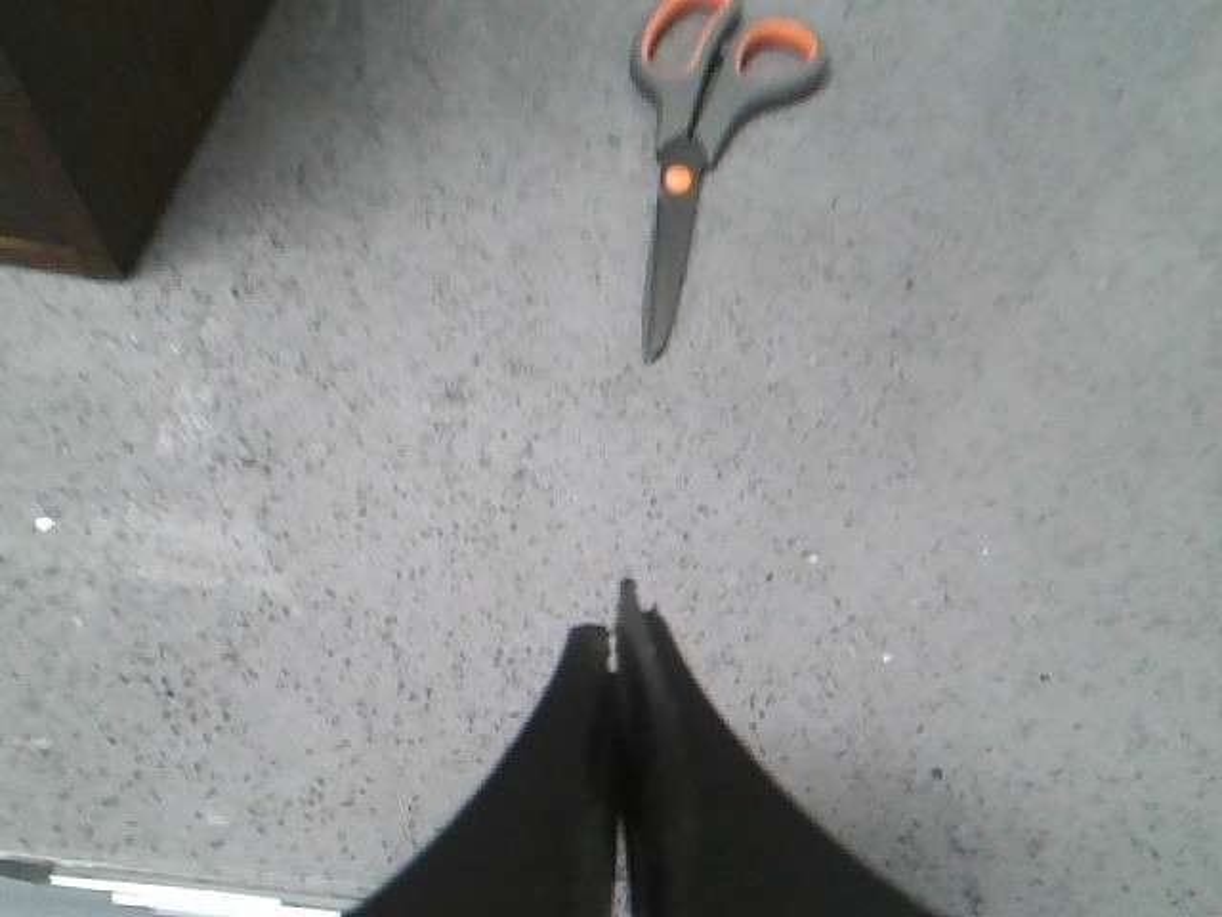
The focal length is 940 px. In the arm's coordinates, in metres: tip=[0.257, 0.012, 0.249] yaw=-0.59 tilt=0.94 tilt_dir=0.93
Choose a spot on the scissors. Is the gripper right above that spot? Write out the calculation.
Scissors: at (707, 100)
Where the gripper would land: (593, 875)
Offset right in the image ≈ 0.046 m
Offset up in the image ≈ 0.282 m
Image right, in the arm's axes = (cos(yaw), sin(yaw)) = (cos(-0.59), sin(-0.59)) = (0.831, -0.556)
Image up, in the arm's axes = (-sin(yaw), cos(yaw)) = (0.556, 0.831)
Move = offset right × image right + offset up × image up = 0.046 × (0.831, -0.556) + 0.282 × (0.556, 0.831) = (0.195, 0.209) m
New position = tip + move = (0.257, 0.012) + (0.195, 0.209) = (0.452, 0.221) m
Distance to move = √(0.195² + 0.209²) = 0.286 m
Lined up (within 0.02 m)? 0.286 ≥ 0.02, so no
